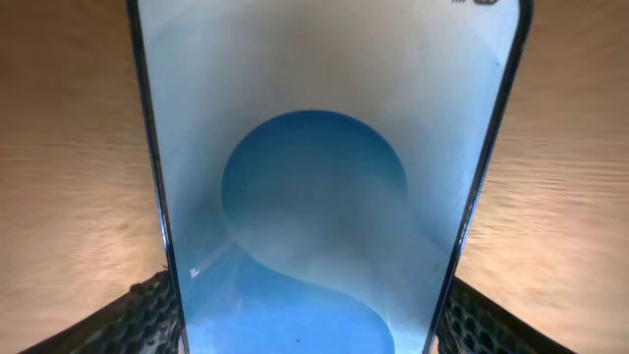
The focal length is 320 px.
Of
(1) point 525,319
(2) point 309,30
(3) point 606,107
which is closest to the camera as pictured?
(2) point 309,30

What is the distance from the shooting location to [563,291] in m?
0.141

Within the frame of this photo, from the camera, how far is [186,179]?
7.5 centimetres

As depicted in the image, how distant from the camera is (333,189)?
0.248 feet

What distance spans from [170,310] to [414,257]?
0.068 m

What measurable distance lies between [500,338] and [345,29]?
73 mm

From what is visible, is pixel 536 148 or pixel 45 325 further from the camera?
pixel 45 325

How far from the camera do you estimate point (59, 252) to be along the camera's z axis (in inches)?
5.43

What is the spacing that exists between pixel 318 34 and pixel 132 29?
73 mm

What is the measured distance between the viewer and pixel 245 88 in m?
0.067

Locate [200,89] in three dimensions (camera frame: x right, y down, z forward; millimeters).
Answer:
(-24, -19, 67)

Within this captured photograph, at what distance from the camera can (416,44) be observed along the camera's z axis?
0.061 metres

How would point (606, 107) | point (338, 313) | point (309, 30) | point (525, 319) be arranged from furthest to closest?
point (525, 319)
point (606, 107)
point (338, 313)
point (309, 30)

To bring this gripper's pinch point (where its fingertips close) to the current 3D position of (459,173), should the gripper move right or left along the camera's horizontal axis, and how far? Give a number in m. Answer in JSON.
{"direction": "right", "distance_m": 0.033}

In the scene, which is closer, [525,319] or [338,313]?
[338,313]

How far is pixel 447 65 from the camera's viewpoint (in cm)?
6.2

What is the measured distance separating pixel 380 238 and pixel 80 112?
111 millimetres

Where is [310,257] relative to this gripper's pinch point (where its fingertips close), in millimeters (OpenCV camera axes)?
(0, -13, -13)

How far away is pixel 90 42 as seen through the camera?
10.2 cm

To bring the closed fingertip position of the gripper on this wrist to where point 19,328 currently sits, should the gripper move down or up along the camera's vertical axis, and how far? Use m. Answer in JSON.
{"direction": "down", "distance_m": 0.042}

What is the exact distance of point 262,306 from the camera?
86 millimetres

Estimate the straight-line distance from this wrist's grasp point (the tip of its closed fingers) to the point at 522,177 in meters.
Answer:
0.089

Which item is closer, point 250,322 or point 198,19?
point 198,19

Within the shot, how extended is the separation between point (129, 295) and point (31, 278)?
0.360 ft

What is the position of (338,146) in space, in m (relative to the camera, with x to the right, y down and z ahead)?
(0.005, -0.007, 0.071)

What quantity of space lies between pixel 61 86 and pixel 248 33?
8.7 centimetres

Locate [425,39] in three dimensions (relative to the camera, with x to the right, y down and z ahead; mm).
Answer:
(21, -26, 60)
